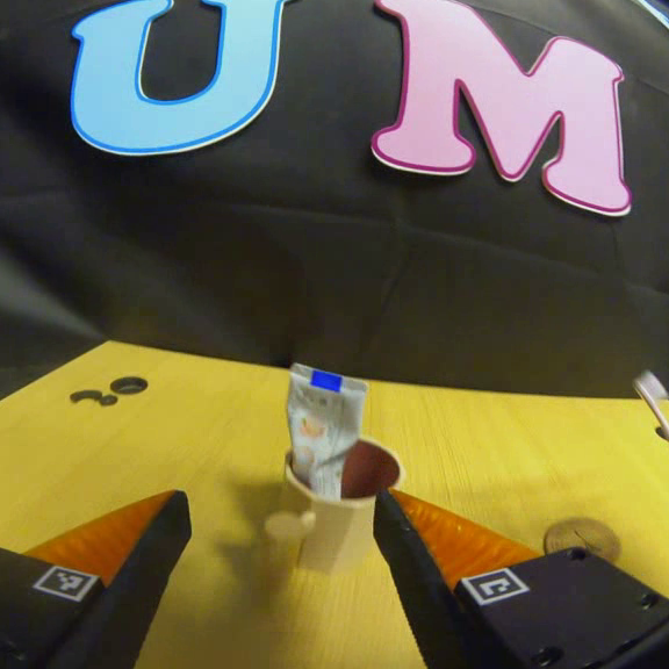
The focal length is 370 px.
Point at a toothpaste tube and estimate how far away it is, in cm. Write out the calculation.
Pixel: (326, 396)
Endpoints: (289, 426), (357, 438)
Span in the image = √((357 - 289)² + (438 - 426)²) = 69 px
Real span ≈ 4.0 cm
Distance = focal length × real span / span in the image = 370 × 4.0 / 69 = 21.4 cm
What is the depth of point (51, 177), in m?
0.431
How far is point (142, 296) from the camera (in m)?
0.522
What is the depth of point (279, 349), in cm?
52.8
